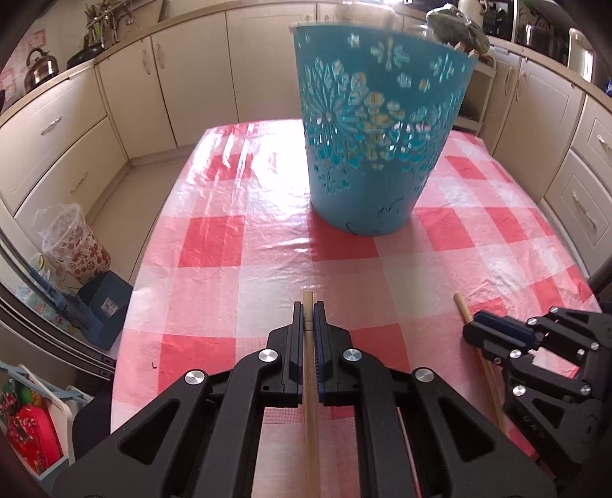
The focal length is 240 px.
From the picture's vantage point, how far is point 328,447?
0.10 m

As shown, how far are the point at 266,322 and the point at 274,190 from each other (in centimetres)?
13.4

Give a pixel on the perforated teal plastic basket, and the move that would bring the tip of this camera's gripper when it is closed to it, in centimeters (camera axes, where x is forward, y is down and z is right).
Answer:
(376, 130), offset (-1.6, -10.1, 4.0)

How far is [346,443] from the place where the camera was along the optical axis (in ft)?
0.32

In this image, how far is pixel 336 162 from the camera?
14.8 cm

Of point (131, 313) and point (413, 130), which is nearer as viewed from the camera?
point (413, 130)

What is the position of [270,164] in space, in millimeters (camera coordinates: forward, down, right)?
(259, -98, -39)

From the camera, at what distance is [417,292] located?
16.0 cm

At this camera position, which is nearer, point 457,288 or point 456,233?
point 457,288

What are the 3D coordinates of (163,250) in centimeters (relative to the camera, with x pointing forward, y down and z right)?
(17.8, 0.1, -12.2)

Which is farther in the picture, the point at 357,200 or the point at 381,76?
the point at 357,200

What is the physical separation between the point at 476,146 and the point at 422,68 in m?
0.38

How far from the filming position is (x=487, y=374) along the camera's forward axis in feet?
0.37

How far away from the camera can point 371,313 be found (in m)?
0.15

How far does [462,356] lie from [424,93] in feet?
0.55

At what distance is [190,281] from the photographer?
0.535 feet

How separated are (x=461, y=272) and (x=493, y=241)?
0.247 feet

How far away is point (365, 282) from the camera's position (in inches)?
6.56
